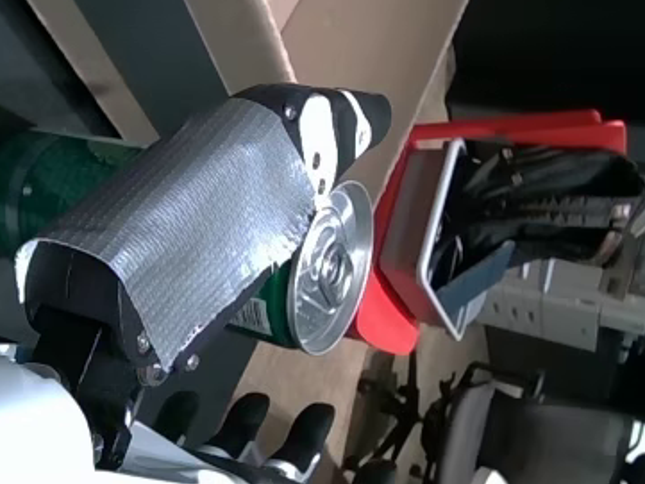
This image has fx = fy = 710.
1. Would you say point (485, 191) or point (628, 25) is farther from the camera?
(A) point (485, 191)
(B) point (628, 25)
B
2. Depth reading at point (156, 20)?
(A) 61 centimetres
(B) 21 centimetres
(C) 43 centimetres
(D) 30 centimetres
B
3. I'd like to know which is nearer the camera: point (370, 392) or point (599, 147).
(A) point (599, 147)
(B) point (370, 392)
A
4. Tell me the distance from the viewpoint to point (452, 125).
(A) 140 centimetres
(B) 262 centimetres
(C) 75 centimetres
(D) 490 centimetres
A
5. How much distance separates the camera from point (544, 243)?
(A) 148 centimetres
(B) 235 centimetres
A
